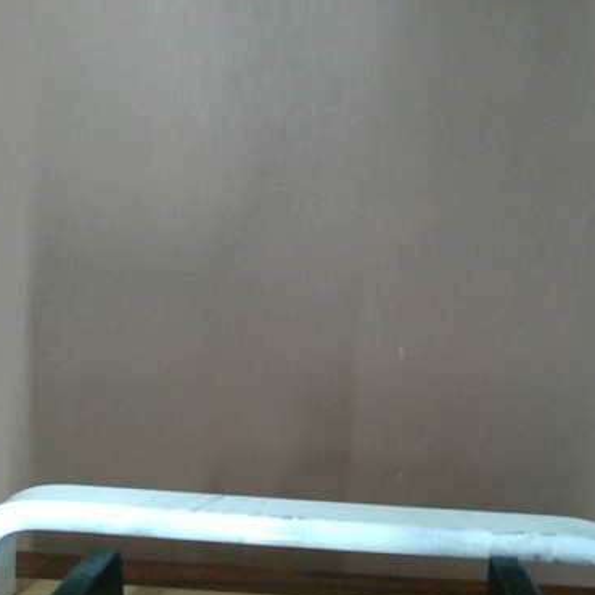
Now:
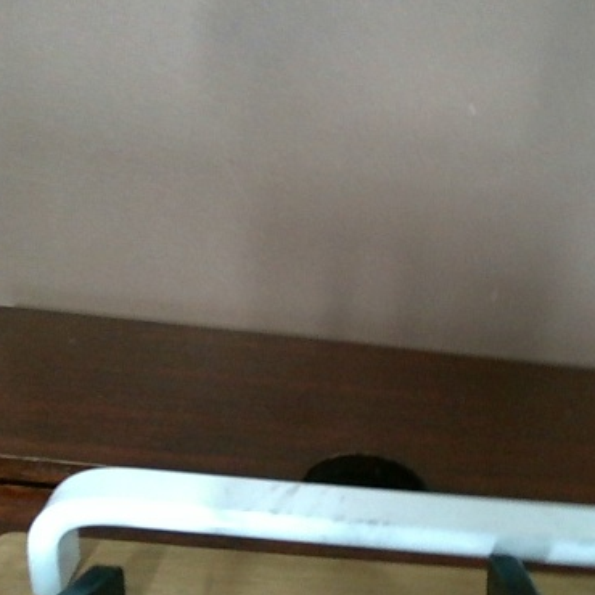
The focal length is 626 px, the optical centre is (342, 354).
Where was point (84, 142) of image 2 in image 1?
hidden
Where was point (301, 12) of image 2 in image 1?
[267, 414]
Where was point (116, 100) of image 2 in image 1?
[124, 476]
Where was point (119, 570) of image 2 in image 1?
on the gripper
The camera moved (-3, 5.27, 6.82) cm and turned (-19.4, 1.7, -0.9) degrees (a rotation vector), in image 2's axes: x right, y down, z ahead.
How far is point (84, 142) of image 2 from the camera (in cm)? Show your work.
Match in image 1: hidden, so can't triangulate
Depth ≈ 25.1 cm
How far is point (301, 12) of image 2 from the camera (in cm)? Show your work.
Match in image 1: (267, 414)
Lens distortion: small
With the camera's turn undone = (267, 414) rotated by (19.4, -1.7, 0.9) degrees = (246, 197)
Shift in y = 197 - 12 = 185 px
Pixels from centre = 197 - 354 = -157 px
Depth = (focal length × move down - pixels from centre × move ahead) / shift = (626 × 5.27 - (-157) × 6.82) / 185 = (3299.02 - (-1070.74)) / 185 = 4369.76 / 185 = 23.6 cm
